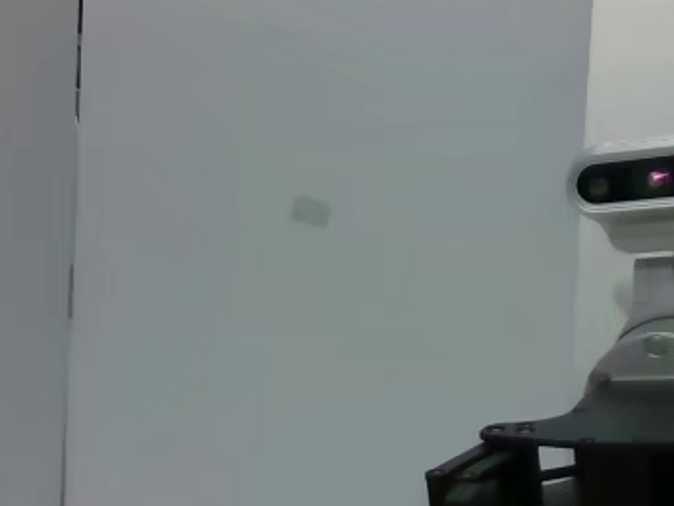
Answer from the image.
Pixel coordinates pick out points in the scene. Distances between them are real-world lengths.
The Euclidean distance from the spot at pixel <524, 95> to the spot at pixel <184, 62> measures 10.6 inches.
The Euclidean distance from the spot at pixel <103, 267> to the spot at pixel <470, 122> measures 12.6 inches.
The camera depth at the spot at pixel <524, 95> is 35.7 inches.
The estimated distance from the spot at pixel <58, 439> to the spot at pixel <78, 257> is 6.1 inches.
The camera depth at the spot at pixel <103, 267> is 38.3 inches.
